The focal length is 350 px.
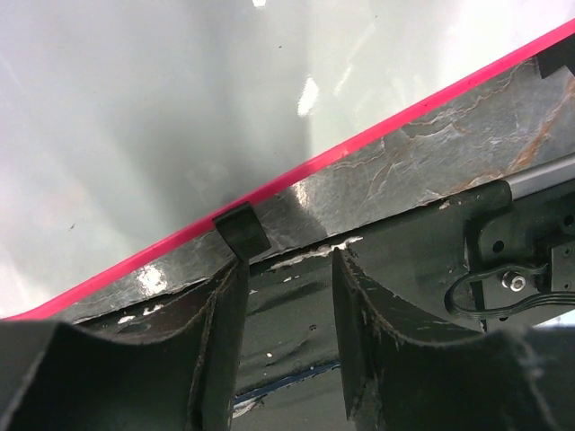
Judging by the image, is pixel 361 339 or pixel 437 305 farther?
pixel 437 305

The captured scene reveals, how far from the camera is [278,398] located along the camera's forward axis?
0.171 metres

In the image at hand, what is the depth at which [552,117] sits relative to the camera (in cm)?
16.6

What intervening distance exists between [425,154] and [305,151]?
0.234 feet

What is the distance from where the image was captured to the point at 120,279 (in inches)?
5.61

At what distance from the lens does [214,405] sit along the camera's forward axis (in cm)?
9.1

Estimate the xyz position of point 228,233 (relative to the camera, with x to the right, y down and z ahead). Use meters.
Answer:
(-0.022, 0.006, 0.120)

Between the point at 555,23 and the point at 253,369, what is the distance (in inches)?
7.12

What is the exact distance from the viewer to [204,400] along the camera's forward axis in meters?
0.081

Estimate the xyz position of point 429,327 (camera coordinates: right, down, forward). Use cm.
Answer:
(2.8, 2.3, 7.3)

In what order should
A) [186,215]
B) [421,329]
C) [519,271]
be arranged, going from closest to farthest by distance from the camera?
[421,329] < [186,215] < [519,271]

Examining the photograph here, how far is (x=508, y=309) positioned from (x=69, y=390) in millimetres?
191

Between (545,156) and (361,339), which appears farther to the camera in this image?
(545,156)

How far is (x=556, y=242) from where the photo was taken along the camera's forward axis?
16.6cm

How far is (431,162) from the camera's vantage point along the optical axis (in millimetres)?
159

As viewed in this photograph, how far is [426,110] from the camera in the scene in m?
0.121

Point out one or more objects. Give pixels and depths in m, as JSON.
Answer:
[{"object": "small black clip", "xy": [238, 229], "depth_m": 0.120}]

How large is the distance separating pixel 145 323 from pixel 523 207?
16.9 centimetres
